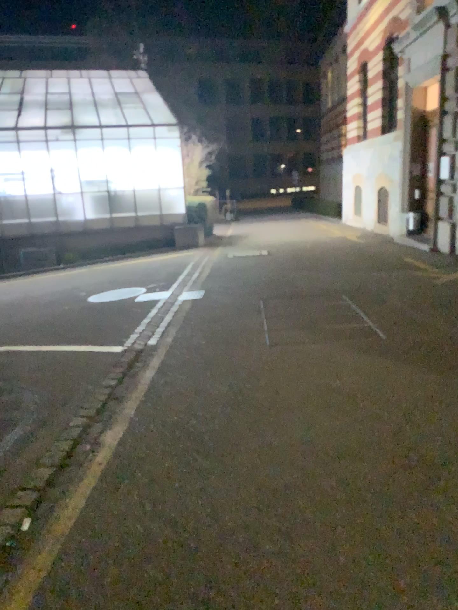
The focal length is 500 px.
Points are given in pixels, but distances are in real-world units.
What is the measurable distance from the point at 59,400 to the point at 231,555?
2.27 metres

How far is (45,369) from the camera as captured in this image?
4.63 m

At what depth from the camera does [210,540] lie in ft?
7.28

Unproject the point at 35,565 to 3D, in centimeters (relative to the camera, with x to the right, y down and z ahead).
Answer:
(-82, 114, 214)

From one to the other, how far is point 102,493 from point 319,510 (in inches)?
44.7

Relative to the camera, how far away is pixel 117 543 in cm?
226

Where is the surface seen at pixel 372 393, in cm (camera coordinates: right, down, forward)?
(104, 69, 364)

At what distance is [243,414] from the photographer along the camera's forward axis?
11.4 ft

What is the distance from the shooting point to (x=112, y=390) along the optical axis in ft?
13.5

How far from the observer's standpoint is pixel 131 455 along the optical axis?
304cm

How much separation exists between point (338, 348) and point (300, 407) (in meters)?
1.32

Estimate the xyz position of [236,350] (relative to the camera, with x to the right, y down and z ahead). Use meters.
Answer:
(0.08, 0.51, 4.90)

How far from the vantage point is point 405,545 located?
6.84 ft

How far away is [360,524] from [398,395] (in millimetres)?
1490

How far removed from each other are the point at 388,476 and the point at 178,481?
110cm

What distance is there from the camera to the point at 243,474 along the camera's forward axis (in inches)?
107

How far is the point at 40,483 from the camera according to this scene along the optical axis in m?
2.79
